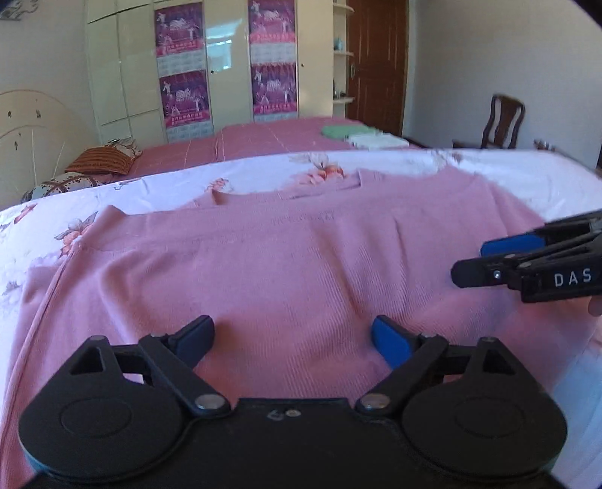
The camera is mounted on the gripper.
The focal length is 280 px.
Question: Give me the depth of point (x=366, y=303). Tell me briefly.
Answer: The distance from the camera to point (x=366, y=303) is 15.5 centimeters.

Question: Does point (x=134, y=67) fall at a range of less than 90 centimeters from the camera? True or false?
Answer: false

Question: Is point (x=336, y=20) or point (x=90, y=211) the nearer one? Tell me briefly.
Answer: Of point (x=336, y=20) and point (x=90, y=211), the one in front from the camera's view is point (x=90, y=211).

Question: Not the pixel distance, the real one: how far is point (x=95, y=330) from point (x=336, y=20)? Tell me briefly.
Answer: The estimated distance from point (x=336, y=20) to point (x=95, y=330) is 315.9 centimeters.

